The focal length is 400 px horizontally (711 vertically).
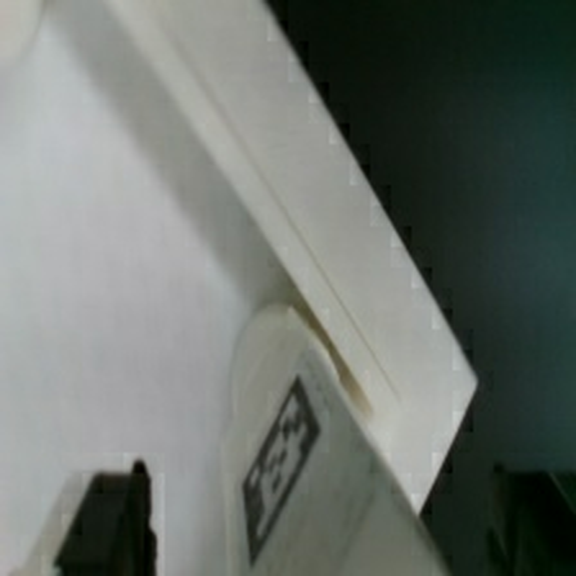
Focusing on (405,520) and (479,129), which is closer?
(405,520)

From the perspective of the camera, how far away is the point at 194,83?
10.8 cm

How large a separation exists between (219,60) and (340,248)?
0.149 ft

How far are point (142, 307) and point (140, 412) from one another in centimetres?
2.0

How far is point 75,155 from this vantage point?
0.415 feet

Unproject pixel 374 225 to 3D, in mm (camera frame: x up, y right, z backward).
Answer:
(10, 25, -123)

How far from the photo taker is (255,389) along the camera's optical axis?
11.5 cm

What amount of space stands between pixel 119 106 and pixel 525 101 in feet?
0.49

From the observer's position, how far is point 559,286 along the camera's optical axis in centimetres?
17.1

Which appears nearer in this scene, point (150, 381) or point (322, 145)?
point (322, 145)

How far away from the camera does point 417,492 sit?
135mm

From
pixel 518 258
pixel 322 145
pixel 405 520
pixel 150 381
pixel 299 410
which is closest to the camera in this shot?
pixel 405 520

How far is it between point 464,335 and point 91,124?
0.14 m

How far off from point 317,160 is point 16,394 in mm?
104

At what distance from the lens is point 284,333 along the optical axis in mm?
120

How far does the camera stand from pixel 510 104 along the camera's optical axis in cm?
15.9

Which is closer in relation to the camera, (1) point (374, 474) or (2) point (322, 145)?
(1) point (374, 474)

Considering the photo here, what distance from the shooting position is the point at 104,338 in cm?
13.3

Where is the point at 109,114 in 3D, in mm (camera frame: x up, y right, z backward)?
(30, -57, -127)

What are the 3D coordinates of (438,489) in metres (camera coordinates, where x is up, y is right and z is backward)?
(-0.048, 0.060, -0.169)

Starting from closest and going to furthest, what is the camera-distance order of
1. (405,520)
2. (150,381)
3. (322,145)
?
(405,520)
(322,145)
(150,381)

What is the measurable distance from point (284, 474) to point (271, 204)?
48 millimetres

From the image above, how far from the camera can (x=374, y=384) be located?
0.420ft
